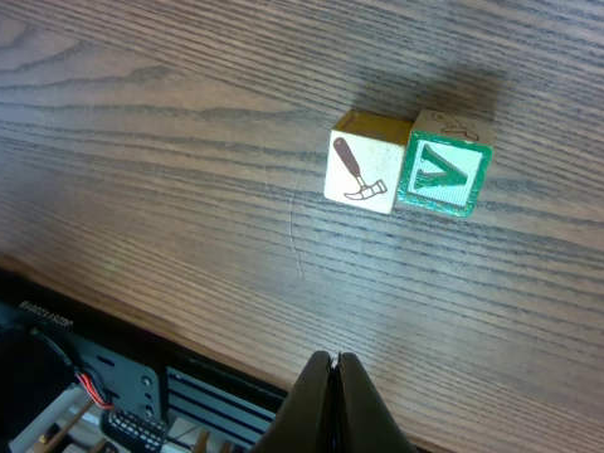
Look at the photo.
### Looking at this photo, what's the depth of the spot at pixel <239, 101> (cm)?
19.7

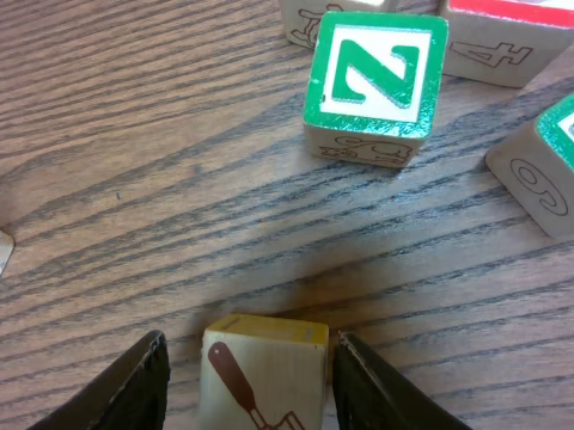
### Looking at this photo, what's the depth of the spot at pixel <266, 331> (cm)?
9.5

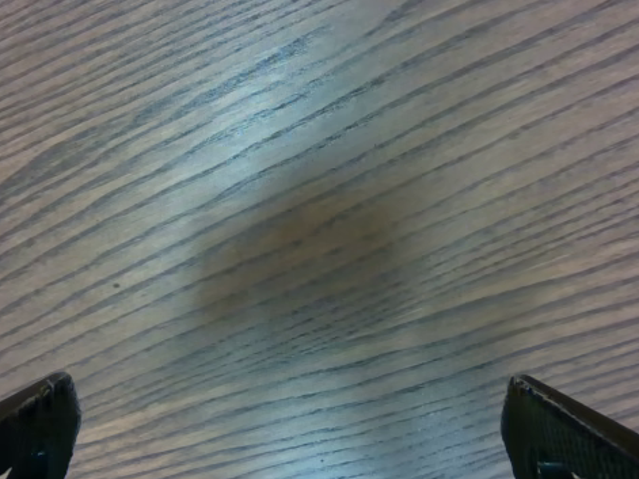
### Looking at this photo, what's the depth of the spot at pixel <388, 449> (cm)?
19.9

